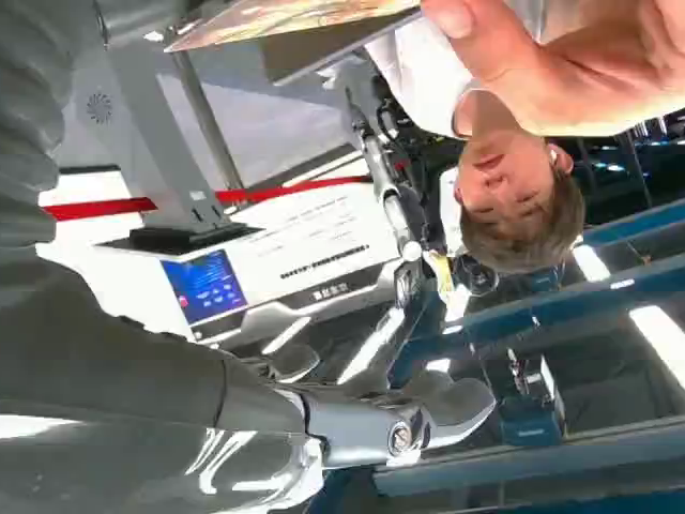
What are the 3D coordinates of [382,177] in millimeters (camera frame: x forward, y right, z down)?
(2031, 179, -350)

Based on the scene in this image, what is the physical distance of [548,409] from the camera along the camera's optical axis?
1973mm

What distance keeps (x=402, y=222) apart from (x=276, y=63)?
1.741 m

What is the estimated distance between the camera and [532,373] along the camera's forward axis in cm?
202.8

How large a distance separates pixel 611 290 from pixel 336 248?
398.4 cm

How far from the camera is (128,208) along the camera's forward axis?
55.21 inches

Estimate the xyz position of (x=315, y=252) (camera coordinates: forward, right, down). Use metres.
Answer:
(6.901, -0.391, -0.070)

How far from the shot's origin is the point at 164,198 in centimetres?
143.0

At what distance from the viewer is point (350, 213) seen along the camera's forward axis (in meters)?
6.582

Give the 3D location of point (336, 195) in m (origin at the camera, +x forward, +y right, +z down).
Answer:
(6.581, -0.072, -0.868)

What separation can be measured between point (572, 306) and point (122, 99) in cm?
341.3

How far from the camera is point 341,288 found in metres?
6.911

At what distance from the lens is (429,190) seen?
207.9 cm

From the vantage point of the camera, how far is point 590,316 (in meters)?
3.529

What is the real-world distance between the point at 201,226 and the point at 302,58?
3.944 feet

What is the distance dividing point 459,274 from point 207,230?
1.195 metres

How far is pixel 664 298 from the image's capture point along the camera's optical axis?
11.058 ft
